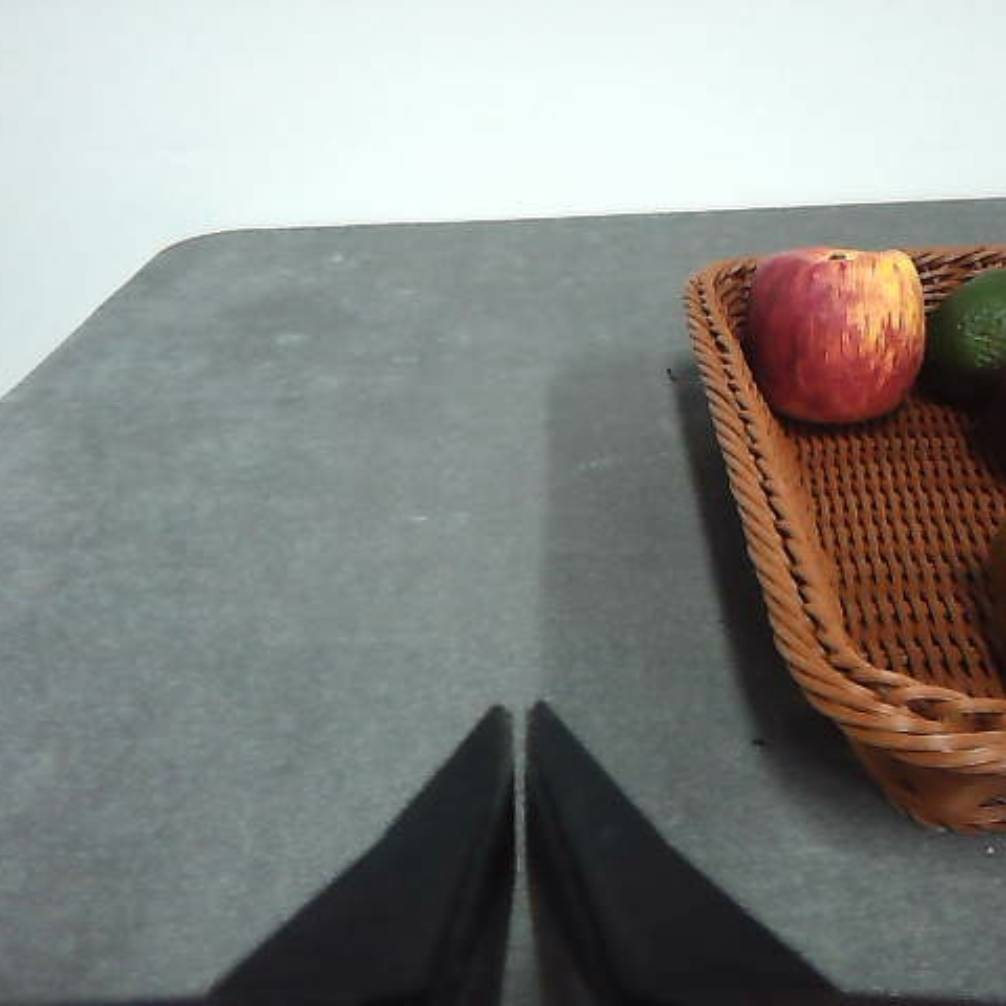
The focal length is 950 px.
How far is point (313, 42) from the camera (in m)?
0.65
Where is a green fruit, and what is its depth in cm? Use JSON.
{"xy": [1000, 309], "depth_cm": 37.8}
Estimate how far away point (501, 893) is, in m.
0.11
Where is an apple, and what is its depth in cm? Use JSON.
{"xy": [833, 340], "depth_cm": 36.2}
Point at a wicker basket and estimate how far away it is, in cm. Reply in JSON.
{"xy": [870, 518], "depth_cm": 34.2}
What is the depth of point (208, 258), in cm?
66.8
